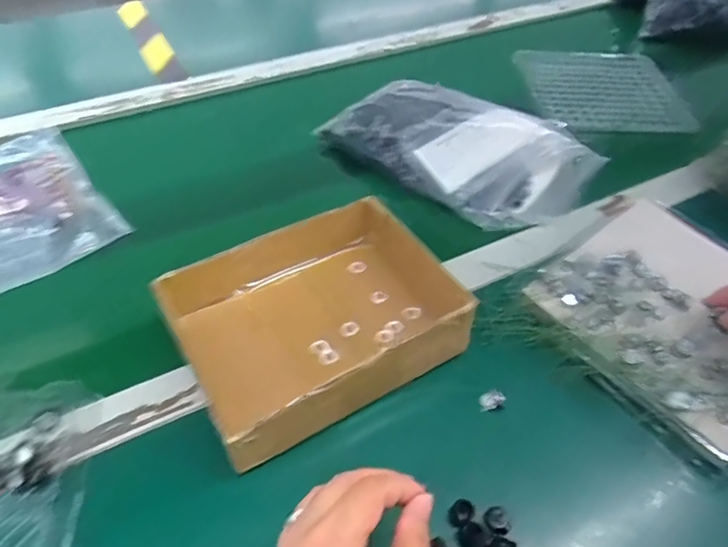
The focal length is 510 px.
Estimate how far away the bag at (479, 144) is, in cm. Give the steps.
Edges: (366, 95), (576, 205)
True span ≈ 27.0 cm
Span in the image = sqrt((576 - 366)^2 + (205 - 95)^2) = 237 px
Distance from the camera = focal length * true span / span in the image = 510 * 27.0 / 237 = 58.1 cm
